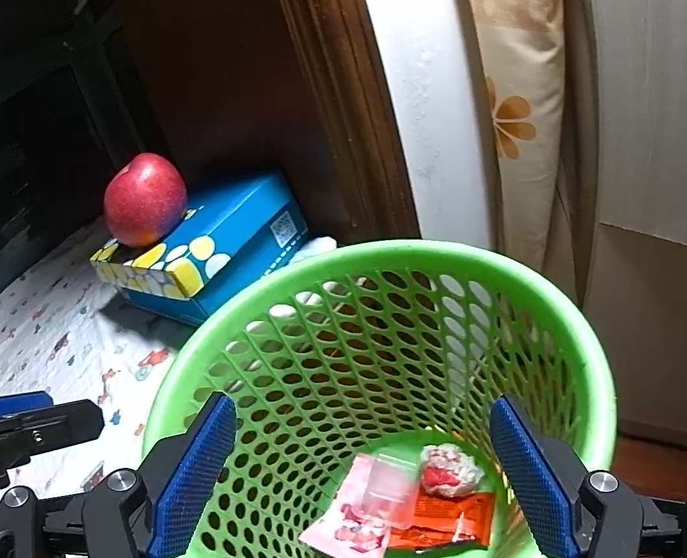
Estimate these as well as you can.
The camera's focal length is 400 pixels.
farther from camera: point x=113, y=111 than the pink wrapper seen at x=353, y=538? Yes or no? yes
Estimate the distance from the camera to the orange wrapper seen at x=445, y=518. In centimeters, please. 32
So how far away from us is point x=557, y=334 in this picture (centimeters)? 21
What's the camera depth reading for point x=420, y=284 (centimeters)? 30
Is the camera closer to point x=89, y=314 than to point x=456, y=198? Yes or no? yes
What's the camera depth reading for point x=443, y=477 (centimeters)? 34
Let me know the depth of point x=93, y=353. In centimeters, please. 42
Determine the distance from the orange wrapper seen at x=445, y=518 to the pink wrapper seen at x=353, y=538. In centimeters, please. 9
